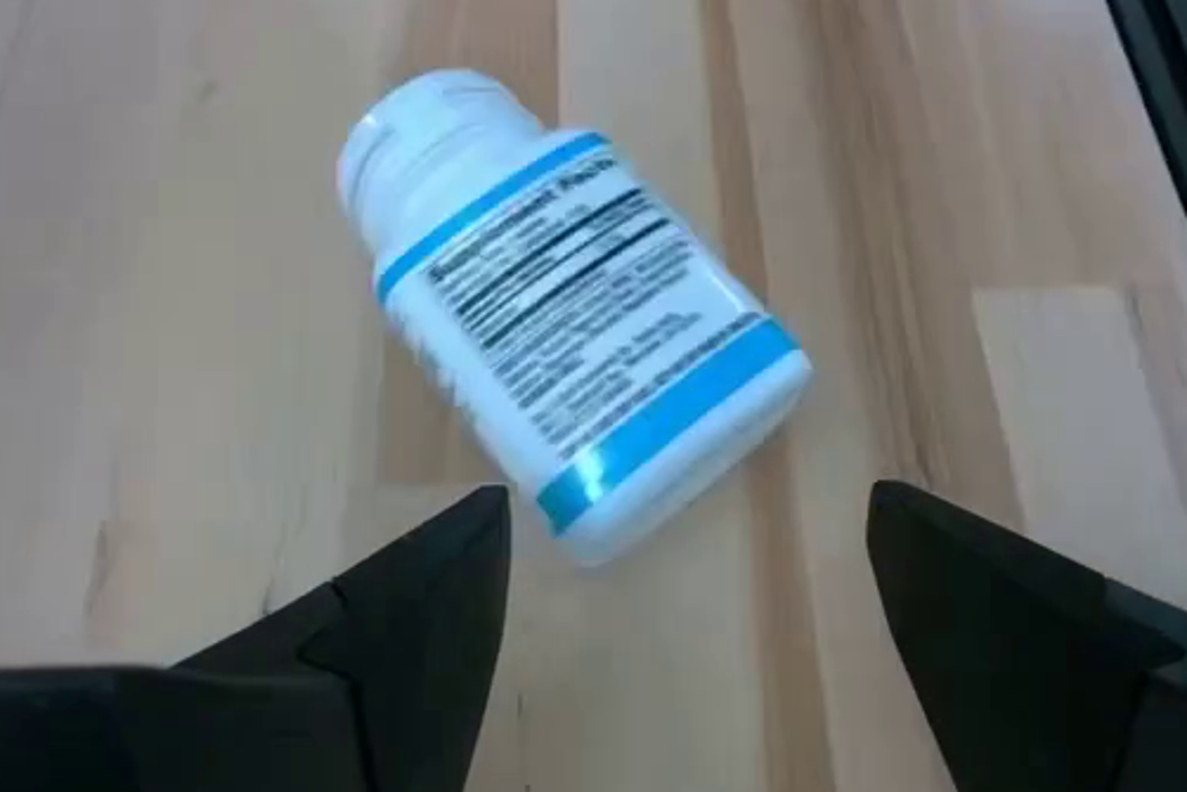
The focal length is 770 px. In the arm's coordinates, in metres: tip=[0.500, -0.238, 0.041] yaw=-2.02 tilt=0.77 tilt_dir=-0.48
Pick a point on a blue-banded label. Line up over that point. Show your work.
Blue-banded label: at (563, 329)
Spot straight below the gripper: (670, 567)
Gap right in the image ≈ -0.018 m
Gap up in the image ≈ 0.027 m
Image right, in the arm's axes = (cos(yaw), sin(yaw)) = (cos(-2.02), sin(-2.02)) = (-0.434, -0.901)
Image up, in the arm's axes = (-sin(yaw), cos(yaw)) = (0.901, -0.434)
Move = gap right · image right + gap up · image up = -0.018 · (-0.434, -0.901) + 0.027 · (0.901, -0.434) = (0.032, 0.005) m
New position = tip + move = (0.500, -0.238) + (0.032, 0.005) = (0.532, -0.233) m
Distance to move = √(0.032² + 0.005²) = 0.032 m
Lined up to begin with (within 0.02 m)? 0.032 ≥ 0.02, so no
